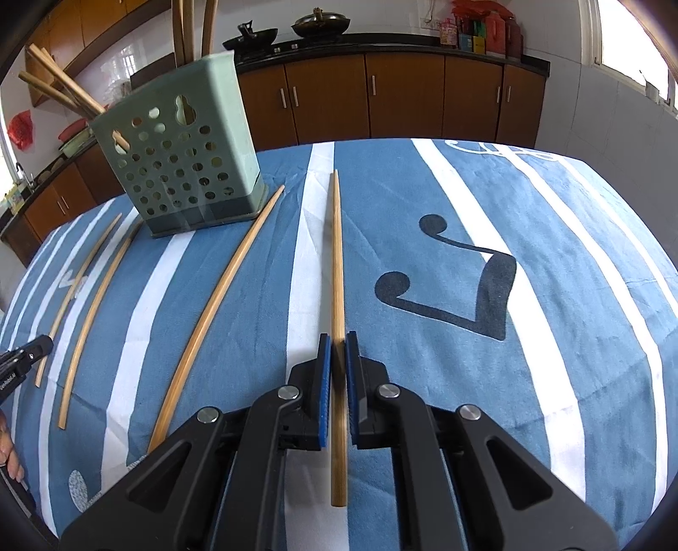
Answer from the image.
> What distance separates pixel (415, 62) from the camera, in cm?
approximately 92.0 cm
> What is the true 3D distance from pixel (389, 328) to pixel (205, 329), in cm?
approximately 11.0 cm
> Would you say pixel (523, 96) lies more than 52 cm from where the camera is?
yes
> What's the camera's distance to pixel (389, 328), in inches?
approximately 5.4 in
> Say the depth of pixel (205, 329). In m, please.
approximately 0.144 m
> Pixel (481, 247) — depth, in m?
approximately 0.171 m
